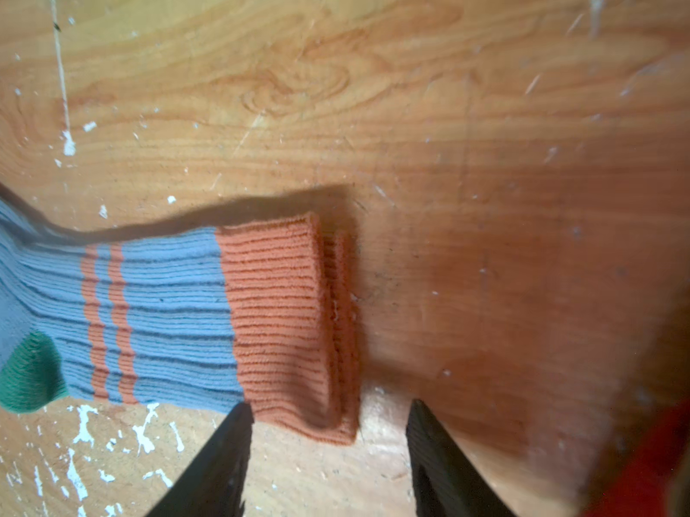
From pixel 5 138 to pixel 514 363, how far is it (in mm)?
302

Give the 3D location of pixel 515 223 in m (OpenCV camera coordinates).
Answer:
(0.051, -0.010, 0.090)

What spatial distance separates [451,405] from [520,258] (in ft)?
0.167

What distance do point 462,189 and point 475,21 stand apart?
0.047 metres

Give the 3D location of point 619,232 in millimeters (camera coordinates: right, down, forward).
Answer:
(74, -7, 83)

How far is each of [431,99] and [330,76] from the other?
0.037 metres

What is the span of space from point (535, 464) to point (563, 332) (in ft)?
0.132

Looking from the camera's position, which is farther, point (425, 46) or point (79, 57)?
point (79, 57)

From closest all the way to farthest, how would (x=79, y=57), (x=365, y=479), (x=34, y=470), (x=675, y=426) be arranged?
(x=675, y=426)
(x=365, y=479)
(x=79, y=57)
(x=34, y=470)

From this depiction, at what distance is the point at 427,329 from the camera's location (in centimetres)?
10.2

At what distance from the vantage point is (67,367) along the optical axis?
0.517ft

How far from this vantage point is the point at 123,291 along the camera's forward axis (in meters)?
0.137

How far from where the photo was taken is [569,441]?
0.091 metres

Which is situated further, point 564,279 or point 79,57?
point 79,57

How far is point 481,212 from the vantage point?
0.093 metres

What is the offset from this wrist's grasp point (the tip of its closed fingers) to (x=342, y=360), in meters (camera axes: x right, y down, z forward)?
(0.003, -0.014, 0.013)

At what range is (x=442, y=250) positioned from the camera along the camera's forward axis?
9.8 cm

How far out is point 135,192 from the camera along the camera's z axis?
0.141 metres

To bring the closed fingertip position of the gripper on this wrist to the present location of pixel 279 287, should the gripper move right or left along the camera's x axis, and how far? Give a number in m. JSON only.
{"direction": "left", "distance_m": 0.021}

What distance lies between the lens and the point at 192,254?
12.2 centimetres

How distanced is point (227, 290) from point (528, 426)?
11.5 cm

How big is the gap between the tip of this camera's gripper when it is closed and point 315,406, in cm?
1.4

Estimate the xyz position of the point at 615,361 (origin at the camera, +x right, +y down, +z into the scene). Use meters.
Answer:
(0.075, 0.027, 0.086)

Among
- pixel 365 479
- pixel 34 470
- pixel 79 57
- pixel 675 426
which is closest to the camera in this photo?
pixel 675 426

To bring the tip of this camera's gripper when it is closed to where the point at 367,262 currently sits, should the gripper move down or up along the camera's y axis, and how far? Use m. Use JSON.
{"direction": "up", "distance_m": 0.048}

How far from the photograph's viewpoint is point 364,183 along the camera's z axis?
4.08 inches

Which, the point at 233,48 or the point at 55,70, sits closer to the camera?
the point at 233,48
